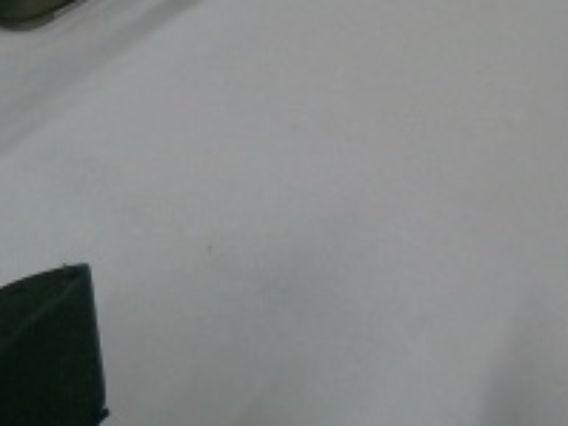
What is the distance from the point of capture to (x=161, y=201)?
0.556 ft

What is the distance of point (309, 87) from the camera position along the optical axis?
0.21 meters

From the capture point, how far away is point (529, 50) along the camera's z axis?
0.751 ft

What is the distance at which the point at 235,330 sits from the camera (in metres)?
0.14

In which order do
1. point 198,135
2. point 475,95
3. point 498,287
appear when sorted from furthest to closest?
point 475,95
point 198,135
point 498,287

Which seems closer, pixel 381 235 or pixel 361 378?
pixel 361 378

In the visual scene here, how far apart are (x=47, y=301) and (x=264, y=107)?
5.12 inches

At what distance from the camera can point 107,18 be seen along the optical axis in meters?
0.22

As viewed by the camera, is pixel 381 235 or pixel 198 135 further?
pixel 198 135

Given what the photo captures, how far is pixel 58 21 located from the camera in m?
0.22

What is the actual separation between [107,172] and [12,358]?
0.362 ft

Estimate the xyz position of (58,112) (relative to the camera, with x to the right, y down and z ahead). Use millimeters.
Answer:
(-65, -29, 191)

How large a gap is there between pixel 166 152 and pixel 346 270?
0.207 ft

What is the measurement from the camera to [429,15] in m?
0.24

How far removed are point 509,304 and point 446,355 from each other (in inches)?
0.95

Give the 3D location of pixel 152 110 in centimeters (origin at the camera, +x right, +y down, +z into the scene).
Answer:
(-3.9, -3.1, 19.4)

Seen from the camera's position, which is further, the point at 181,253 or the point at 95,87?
the point at 95,87

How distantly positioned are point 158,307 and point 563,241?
11.0cm

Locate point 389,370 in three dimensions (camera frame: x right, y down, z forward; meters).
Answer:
(0.024, 0.036, 0.139)

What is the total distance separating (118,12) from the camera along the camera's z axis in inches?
8.90

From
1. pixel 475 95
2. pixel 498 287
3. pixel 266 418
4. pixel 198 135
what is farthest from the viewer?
pixel 475 95

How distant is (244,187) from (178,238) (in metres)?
0.03

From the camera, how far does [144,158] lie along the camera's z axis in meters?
0.18
